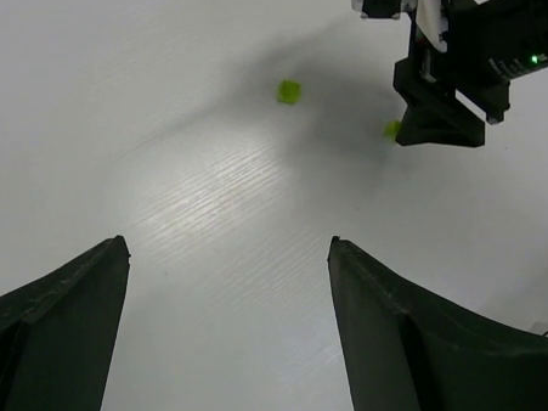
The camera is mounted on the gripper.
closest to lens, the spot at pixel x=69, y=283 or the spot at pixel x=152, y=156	the spot at pixel x=69, y=283
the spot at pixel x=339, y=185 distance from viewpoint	42.7 centimetres
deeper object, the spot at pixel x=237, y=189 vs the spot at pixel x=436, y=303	the spot at pixel x=237, y=189
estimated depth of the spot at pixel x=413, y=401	7.7 centimetres
